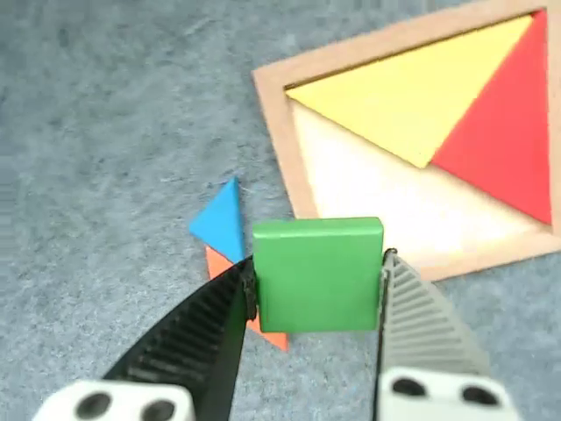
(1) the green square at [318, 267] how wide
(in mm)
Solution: Approximately 39 mm.
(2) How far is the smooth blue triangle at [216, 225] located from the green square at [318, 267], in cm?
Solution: Approximately 7.6 cm.
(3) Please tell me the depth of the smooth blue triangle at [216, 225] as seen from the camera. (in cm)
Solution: Approximately 18.6 cm.
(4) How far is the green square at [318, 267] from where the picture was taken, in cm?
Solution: Approximately 12.3 cm.
